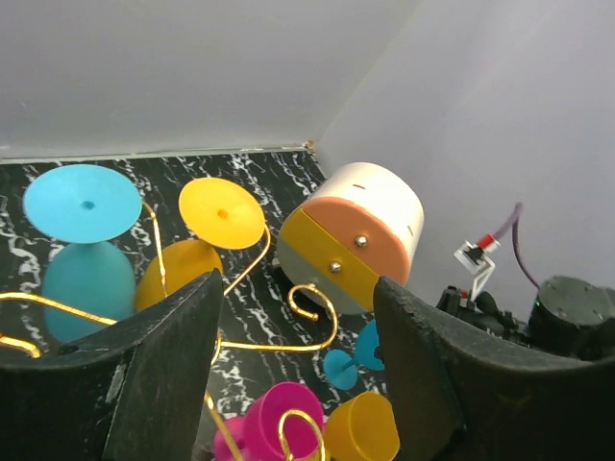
What distance is point (540, 27) from the camera at, in cm? Digits only.

65.5

In this photo, does point (64, 272) lie less than 24 cm from the point the shot was taken from?

No.

Let me know the depth of point (574, 322). I need it in cm. Digits only.

32.6

Looking at this photo, what's the depth of point (439, 196), in cm? Digits only.

85.5

So which is further, point (260, 169) or point (150, 367)?

point (260, 169)

Depth of point (176, 33) from the viewer, in cm? Digits only.

61.4

What's the as-the-crow-flies distance from point (574, 322) to point (176, 33), in cm? Digits only.

66.9

